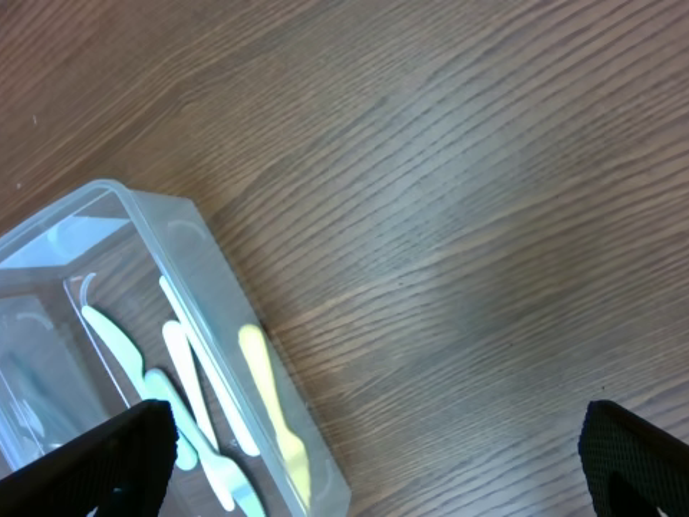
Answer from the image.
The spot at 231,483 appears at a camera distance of 16.3 in.
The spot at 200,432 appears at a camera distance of 16.5 in.
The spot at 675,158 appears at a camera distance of 12.1 in.
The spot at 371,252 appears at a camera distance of 14.6 in.
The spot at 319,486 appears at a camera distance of 15.4 in.
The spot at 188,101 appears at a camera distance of 15.7 in.
